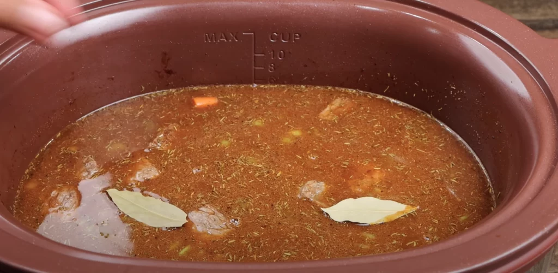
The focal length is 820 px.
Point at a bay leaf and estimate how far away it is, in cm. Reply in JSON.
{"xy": [368, 210], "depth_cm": 51.8}
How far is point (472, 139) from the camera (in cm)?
57.7
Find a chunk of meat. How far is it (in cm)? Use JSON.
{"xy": [211, 221], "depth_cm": 51.3}
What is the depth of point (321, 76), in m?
0.623
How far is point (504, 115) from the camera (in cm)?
53.7
